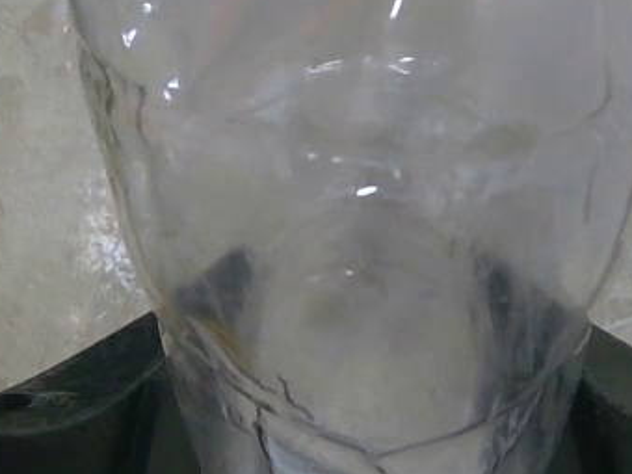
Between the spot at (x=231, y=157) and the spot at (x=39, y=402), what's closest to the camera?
The spot at (x=39, y=402)

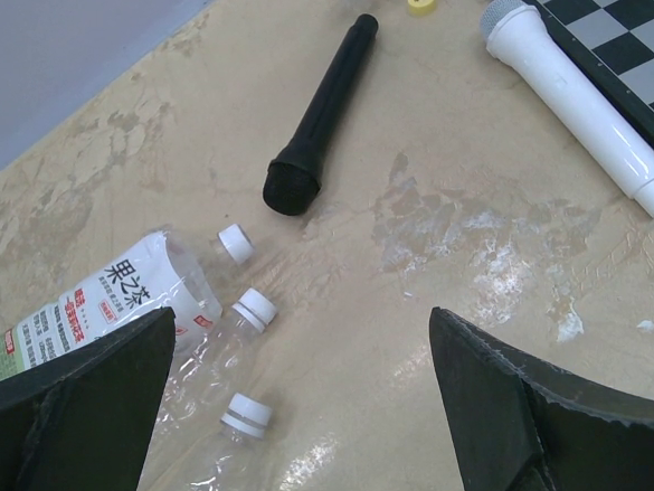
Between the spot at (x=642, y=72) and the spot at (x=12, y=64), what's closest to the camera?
The spot at (x=642, y=72)

